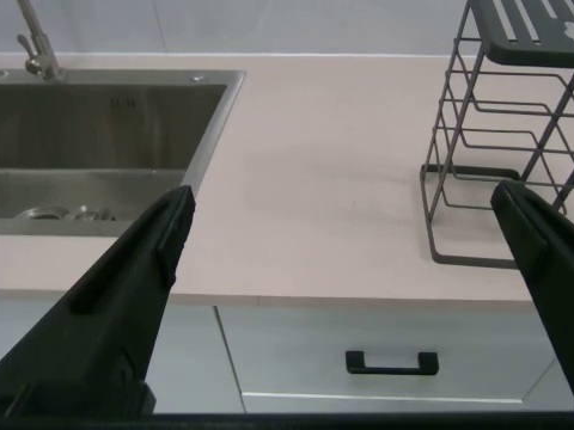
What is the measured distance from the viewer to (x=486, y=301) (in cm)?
33.4

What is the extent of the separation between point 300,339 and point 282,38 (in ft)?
1.956

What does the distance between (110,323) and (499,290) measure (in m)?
0.349

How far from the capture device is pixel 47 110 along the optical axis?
74.0 cm

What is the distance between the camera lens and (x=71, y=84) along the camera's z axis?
71.2 cm

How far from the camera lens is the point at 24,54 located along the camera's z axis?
2.712ft

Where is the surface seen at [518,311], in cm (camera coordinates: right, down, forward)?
(20.9, 8.7, 33.6)

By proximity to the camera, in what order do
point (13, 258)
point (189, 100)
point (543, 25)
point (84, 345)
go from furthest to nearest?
point (189, 100) > point (13, 258) > point (543, 25) > point (84, 345)

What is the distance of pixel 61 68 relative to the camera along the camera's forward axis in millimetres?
775

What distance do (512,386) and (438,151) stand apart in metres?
0.315

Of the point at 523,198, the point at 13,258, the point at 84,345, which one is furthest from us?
the point at 13,258

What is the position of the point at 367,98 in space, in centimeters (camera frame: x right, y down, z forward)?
(13.2, -18.8, 62.6)

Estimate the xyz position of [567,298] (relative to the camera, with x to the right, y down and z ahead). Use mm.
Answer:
(67, 20, 88)

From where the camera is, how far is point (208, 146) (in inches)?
21.19

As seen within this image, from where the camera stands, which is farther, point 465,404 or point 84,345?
point 465,404

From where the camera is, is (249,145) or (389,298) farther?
(249,145)

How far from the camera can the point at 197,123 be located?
715 millimetres

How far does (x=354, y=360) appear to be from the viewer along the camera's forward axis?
1.430ft

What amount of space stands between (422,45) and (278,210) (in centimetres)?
54.4

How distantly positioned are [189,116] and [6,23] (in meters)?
0.429

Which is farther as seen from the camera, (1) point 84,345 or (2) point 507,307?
(2) point 507,307

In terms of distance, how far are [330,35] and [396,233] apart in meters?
0.520

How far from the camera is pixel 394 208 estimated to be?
1.404 feet
